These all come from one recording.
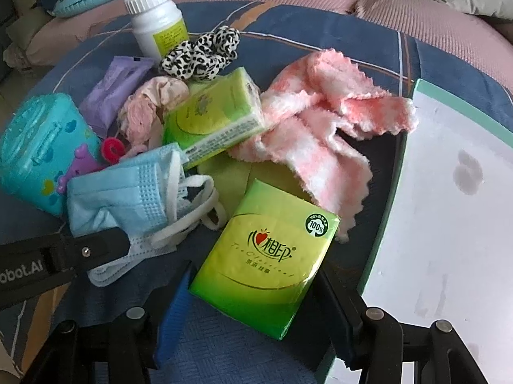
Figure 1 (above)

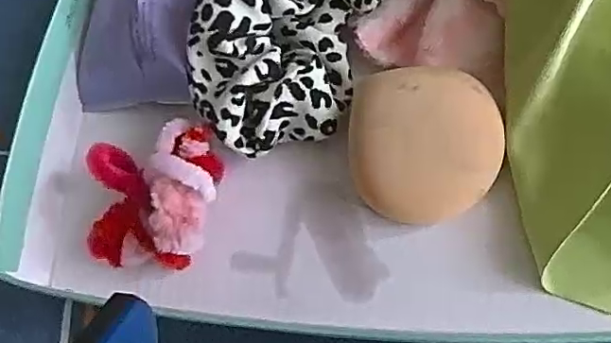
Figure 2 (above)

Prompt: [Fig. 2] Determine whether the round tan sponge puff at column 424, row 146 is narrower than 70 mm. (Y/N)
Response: Y

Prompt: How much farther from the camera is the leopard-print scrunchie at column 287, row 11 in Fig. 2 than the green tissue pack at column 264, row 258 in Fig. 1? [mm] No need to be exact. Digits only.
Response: 77

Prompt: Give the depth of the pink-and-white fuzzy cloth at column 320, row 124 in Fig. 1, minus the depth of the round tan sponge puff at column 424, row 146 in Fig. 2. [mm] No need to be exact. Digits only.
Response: -31

